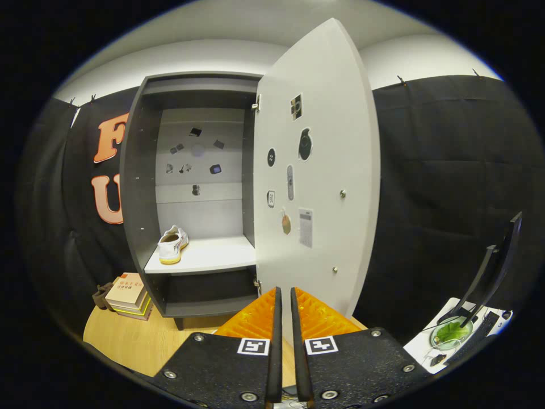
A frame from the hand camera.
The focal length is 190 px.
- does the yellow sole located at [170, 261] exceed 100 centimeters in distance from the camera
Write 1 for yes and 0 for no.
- 0
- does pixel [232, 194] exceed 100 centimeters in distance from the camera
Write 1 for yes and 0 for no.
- 0
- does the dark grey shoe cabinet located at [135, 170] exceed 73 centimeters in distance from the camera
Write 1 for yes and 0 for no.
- 0
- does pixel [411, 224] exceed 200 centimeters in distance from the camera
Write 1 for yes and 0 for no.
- 0
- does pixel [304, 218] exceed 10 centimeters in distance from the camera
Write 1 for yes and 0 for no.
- 1
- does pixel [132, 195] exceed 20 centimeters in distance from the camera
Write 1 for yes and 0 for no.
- 1
